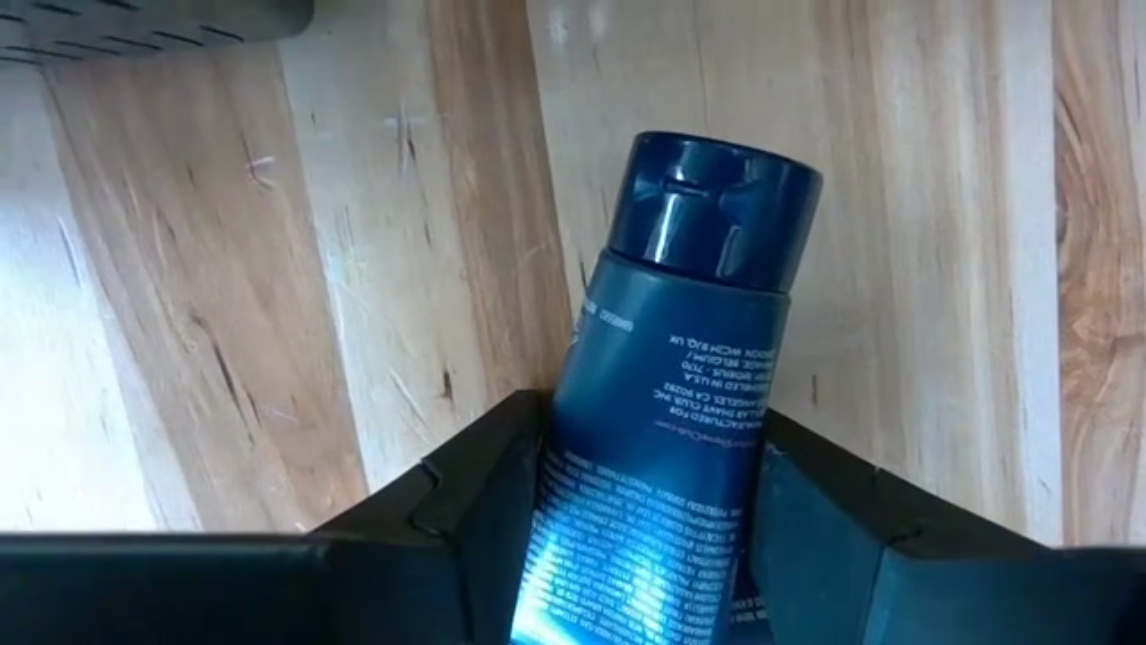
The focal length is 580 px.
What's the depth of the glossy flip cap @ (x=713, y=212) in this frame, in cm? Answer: 7.7
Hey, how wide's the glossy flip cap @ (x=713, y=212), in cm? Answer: 1.8
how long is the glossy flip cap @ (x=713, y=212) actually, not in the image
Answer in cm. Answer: 2.6
